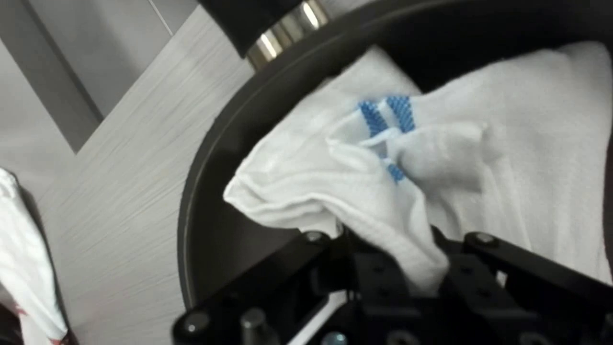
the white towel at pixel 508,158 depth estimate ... 15.4cm
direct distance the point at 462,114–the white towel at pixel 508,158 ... 2.8cm
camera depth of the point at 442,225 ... 16.6cm
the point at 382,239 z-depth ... 11.7cm
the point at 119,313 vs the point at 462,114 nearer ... the point at 462,114
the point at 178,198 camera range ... 28.7cm
